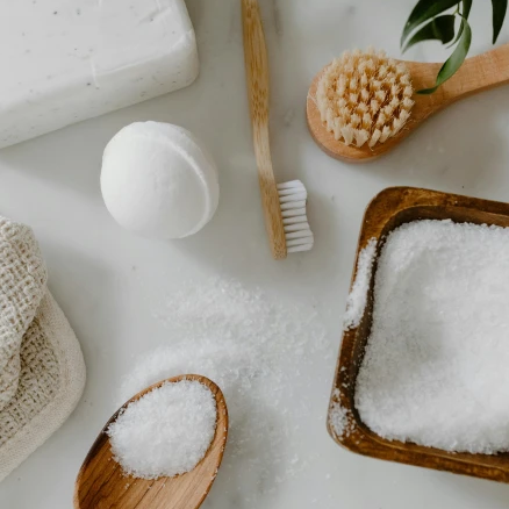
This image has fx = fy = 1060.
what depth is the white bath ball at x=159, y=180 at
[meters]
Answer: approx. 0.413 m
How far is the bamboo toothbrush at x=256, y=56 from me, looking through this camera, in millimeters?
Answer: approx. 459 mm
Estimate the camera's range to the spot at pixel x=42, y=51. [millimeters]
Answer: approx. 425 mm
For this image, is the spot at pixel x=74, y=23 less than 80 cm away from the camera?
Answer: yep
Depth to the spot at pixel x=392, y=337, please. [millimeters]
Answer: approx. 421 mm
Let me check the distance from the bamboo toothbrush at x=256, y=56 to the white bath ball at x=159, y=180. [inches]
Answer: approx. 3.2 in
